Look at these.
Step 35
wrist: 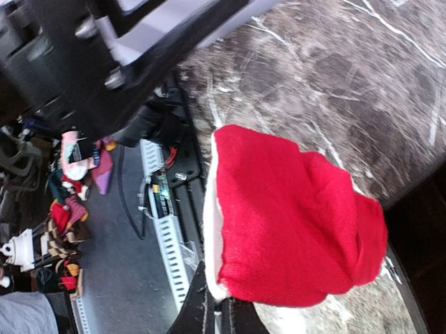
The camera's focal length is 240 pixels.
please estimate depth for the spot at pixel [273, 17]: Approx. 392 millimeters.
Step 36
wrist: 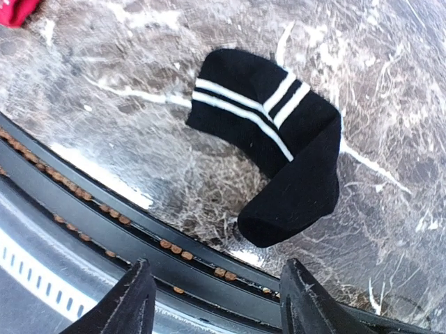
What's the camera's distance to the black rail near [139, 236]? Approx. 158 millimeters.
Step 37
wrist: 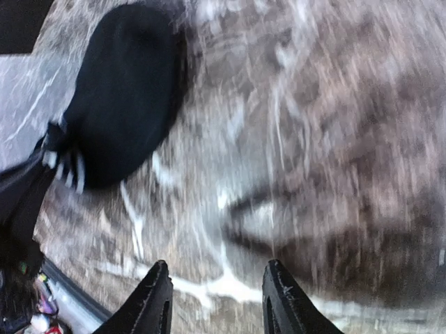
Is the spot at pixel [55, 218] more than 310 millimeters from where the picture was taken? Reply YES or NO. NO.
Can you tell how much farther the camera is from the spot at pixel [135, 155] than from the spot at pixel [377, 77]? Approx. 58 millimeters.
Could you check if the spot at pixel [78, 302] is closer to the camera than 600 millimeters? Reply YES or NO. YES.
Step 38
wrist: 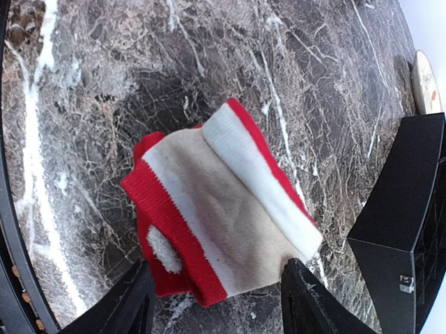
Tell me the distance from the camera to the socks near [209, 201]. Approx. 95 millimeters.
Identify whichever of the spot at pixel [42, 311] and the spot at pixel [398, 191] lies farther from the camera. The spot at pixel [398, 191].
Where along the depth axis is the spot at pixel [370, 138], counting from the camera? Approx. 243 millimeters.
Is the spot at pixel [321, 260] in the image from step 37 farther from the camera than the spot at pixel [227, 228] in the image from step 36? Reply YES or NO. NO.
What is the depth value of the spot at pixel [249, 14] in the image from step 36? Approx. 157 millimeters.
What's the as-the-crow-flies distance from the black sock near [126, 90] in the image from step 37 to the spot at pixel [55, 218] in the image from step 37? Approx. 201 millimeters.
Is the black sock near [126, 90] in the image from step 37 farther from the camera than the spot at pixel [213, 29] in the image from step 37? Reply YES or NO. YES.
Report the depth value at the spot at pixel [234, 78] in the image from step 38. Approx. 159 millimeters.
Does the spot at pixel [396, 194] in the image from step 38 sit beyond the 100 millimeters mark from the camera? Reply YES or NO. YES.
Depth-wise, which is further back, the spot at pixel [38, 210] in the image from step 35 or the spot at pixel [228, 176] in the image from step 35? The spot at pixel [38, 210] in the image from step 35.
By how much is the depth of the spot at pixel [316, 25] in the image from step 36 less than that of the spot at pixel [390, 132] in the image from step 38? 113 millimeters.
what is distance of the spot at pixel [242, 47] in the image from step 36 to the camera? Approx. 157 millimeters.
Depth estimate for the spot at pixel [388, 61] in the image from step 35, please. Approx. 270 millimeters.
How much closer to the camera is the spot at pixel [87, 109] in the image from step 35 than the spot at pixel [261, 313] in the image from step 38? 96 millimeters.
